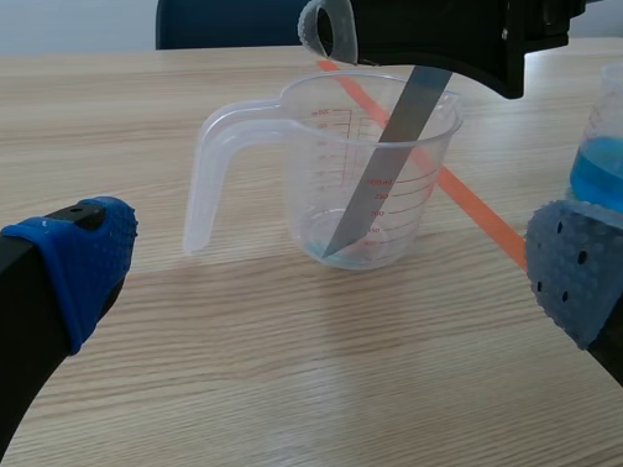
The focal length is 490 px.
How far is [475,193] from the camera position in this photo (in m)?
0.362

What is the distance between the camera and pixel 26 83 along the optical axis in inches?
17.96

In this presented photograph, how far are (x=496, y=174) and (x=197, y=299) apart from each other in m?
0.260

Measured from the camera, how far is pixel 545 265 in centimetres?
10.4

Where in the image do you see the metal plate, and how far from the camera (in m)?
[391,163], 0.224 m

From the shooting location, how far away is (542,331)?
0.255m

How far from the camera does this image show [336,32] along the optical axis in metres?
0.174

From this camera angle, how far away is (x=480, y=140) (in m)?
0.438

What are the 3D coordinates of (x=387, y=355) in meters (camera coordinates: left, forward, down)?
(-0.036, 0.232, 0.057)

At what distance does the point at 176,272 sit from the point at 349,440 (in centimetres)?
12.7

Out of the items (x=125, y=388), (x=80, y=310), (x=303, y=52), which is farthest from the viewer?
(x=303, y=52)

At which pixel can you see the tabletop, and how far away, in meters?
(257, 418), 0.198 meters

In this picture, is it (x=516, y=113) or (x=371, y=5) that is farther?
(x=516, y=113)

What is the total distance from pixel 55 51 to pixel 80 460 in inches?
33.26

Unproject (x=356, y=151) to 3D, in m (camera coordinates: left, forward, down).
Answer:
(-0.020, 0.220, -0.037)

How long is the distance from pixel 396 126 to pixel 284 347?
0.117 meters

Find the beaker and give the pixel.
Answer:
(312, 187)

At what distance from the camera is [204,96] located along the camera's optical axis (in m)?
0.466

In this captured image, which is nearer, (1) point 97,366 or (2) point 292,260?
(1) point 97,366

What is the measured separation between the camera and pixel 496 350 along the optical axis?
24.2 cm
